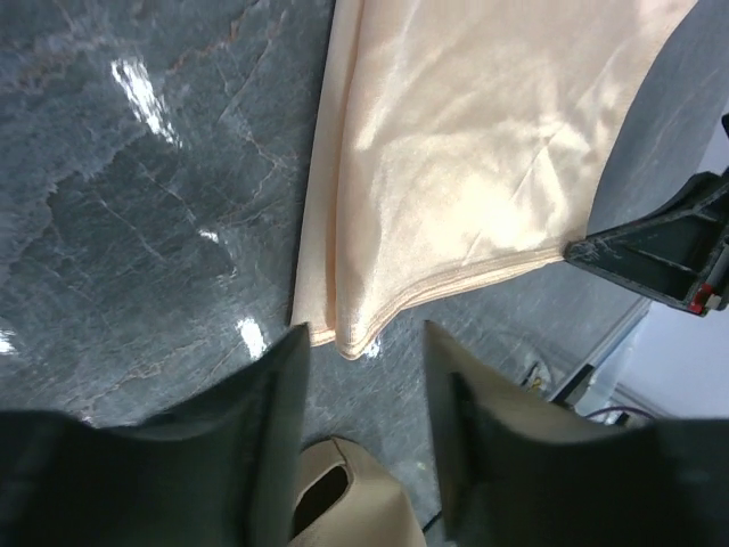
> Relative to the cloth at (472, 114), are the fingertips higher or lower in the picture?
lower
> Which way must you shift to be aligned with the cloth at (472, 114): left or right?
right
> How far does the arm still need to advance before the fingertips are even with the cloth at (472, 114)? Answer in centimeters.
10.0
